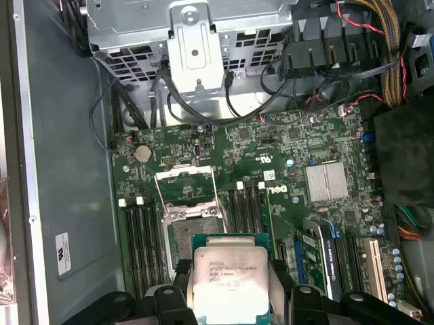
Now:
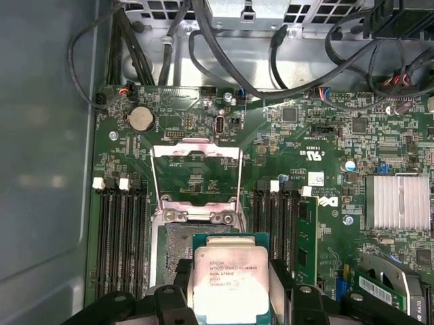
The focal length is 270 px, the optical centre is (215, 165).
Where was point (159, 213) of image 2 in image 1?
[166, 216]
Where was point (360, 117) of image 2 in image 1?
[293, 128]
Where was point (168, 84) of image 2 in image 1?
[157, 125]
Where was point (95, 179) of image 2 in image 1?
[119, 200]
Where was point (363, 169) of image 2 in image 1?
[301, 163]
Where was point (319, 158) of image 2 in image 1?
[269, 161]
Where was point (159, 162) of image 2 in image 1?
[160, 182]
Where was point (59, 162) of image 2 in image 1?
[96, 193]
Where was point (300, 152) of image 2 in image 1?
[256, 159]
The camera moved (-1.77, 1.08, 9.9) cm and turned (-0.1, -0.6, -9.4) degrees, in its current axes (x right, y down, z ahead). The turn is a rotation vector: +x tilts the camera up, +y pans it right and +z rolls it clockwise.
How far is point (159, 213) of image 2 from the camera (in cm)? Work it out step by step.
Same point in image 1: (166, 216)
Lens distortion: small
Corrected for the turn = (166, 216) rotated by (0.1, 0.6, 9.4) degrees = (161, 207)
Parallax in y = 207 - 213 = -6 px, too small to triangulate
Depth ≈ 21.6 cm
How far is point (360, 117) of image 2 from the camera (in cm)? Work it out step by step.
Same point in image 1: (293, 128)
Lens distortion: small
Corrected for the turn = (293, 128) rotated by (0.1, 0.6, 9.4) degrees = (301, 141)
Parallax in x = 301 - 360 = -59 px
Pixels from centre = 301 - 215 = 86 px
Depth = (focal length × move right - pixels from centre × move ahead) / parallax = (270 × (-1.77) - 86 × 9.9) / (-59) = (-477.9 - 851.4) / (-59) = -1329.3 / (-59) = 22.5 cm
